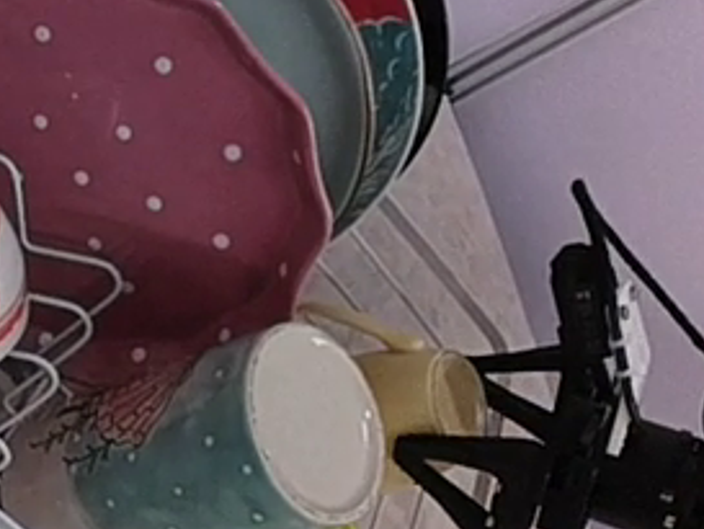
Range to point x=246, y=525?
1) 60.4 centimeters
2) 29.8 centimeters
2
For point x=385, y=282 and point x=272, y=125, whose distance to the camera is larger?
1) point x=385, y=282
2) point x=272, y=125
1
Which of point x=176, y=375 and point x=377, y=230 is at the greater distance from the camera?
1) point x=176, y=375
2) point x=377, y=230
2
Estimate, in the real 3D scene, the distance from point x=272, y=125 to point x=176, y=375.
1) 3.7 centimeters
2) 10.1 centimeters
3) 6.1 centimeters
2
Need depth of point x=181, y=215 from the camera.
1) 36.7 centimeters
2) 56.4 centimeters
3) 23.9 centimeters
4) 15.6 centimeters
1
